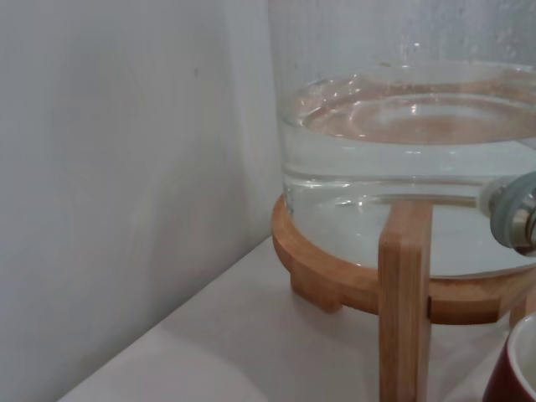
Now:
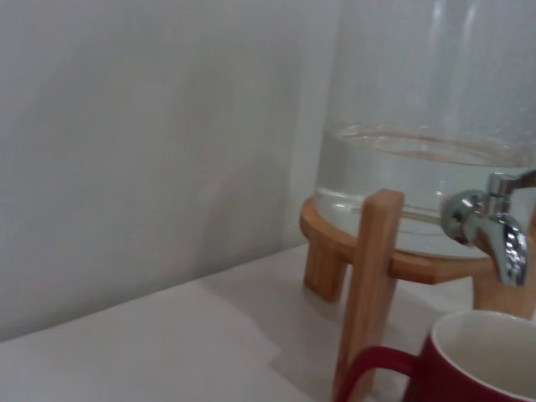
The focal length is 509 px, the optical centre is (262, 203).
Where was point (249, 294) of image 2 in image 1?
[227, 327]
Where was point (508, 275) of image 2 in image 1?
out of view
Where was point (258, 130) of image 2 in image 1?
[184, 111]
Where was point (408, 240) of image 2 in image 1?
[441, 257]
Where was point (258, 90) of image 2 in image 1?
[169, 58]
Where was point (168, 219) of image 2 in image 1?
[93, 267]
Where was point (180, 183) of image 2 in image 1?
[95, 217]
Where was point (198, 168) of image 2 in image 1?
[115, 188]
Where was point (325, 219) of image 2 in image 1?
[309, 240]
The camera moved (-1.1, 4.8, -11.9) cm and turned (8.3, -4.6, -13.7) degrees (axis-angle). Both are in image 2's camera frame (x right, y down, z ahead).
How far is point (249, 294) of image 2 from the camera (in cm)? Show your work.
In image 1: (227, 327)
Lens distortion: small
Corrected for the turn = (227, 327) rotated by (-8.3, 4.6, 13.7) degrees = (228, 399)
Parallax in y = 399 - 294 = 105 px
Pixels from centre = 399 - 203 = 196 px
Depth = (focal length * move down - pixels from centre * move ahead) / parallax = (509 * 4.8 - 196 * (-11.9)) / 105 = (2443.2 - (-2332.4)) / 105 = 4775.6 / 105 = 45.5 cm
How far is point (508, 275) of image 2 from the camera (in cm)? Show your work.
In image 1: out of view, so can't triangulate
Depth by eye ~ 26.4 cm
